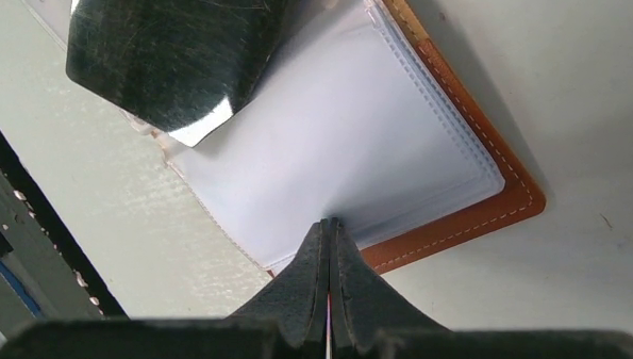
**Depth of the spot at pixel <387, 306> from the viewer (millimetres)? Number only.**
81

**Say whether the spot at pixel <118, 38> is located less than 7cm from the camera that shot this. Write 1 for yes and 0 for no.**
0

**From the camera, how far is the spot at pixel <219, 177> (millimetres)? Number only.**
156

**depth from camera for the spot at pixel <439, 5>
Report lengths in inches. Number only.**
4.4

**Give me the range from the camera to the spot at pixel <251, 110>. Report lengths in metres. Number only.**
0.138

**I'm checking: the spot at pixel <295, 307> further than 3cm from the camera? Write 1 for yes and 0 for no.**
1

